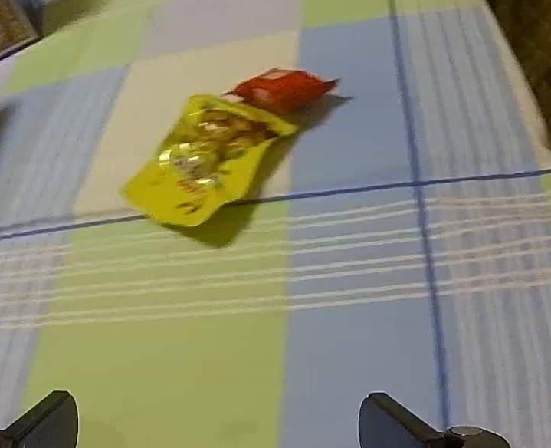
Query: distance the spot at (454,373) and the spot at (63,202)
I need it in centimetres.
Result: About 27.9 centimetres apart.
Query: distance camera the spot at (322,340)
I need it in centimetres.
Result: Estimated at 27.5 centimetres.
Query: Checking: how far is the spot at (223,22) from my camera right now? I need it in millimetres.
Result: Roughly 475 millimetres.
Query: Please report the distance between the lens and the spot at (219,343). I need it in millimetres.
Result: 287 millimetres from the camera.
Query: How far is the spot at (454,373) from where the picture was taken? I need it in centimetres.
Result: About 24.8 centimetres from the camera.
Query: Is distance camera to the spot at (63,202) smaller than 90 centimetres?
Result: Yes.
